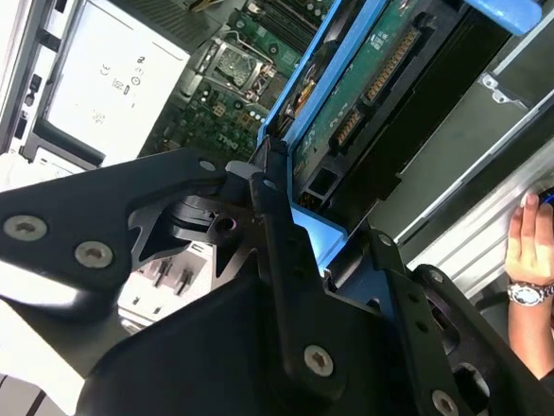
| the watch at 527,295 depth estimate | 56 cm |
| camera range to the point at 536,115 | 28 cm |
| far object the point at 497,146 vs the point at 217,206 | the point at 497,146 |
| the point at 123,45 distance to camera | 27 cm |
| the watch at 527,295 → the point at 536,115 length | 40 cm |
